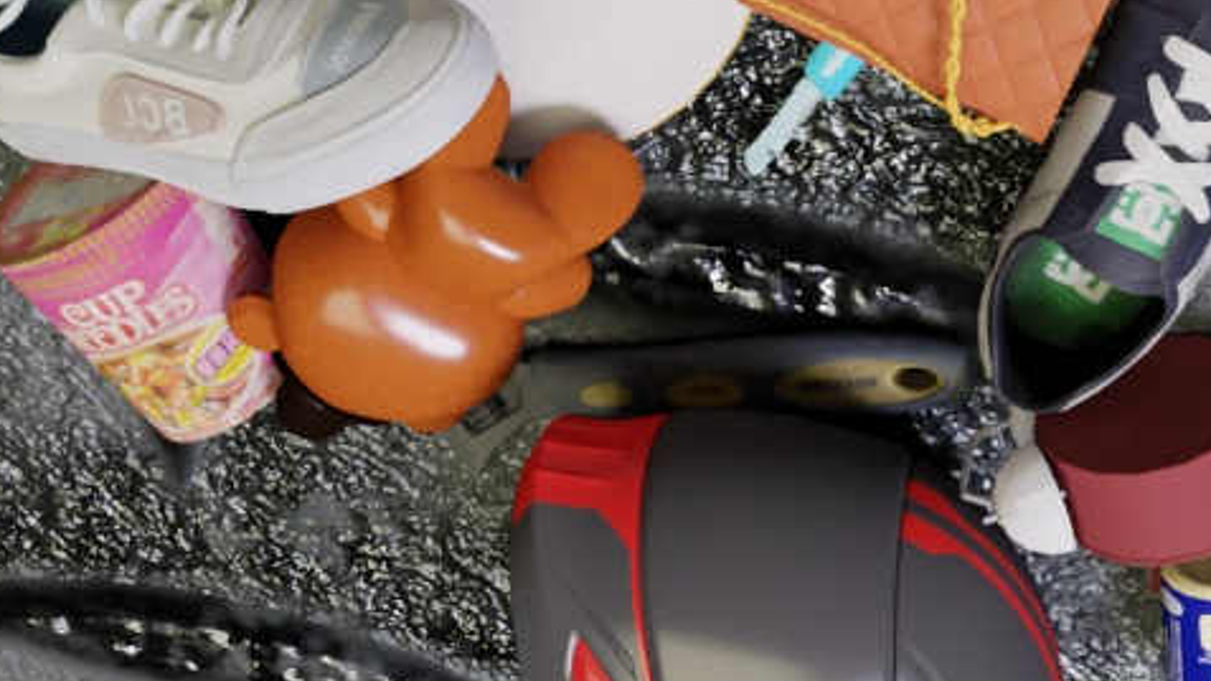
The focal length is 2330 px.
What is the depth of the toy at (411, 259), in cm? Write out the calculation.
Edges: (282, 400), (641, 167)
Actual span ≈ 16.0 cm
Span in pixels = √((641 − 282)² + (400 − 167)²) = 428 px
Depth = focal length × actual span ÷ span in pixels = 2330 × 16.0 ÷ 428 = 87.1 cm
